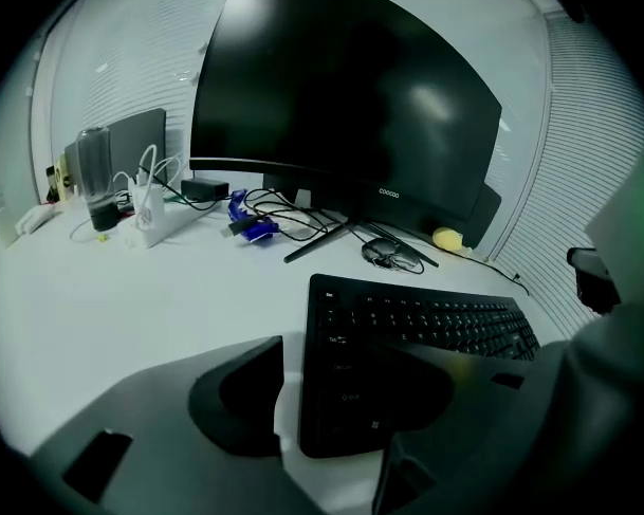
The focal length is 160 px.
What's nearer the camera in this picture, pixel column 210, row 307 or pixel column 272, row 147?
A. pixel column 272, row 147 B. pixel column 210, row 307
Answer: B. pixel column 210, row 307
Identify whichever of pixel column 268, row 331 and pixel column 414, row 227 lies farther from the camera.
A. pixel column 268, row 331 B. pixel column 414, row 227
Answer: B. pixel column 414, row 227
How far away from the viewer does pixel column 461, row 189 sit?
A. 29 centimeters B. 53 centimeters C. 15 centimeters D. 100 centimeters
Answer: A. 29 centimeters
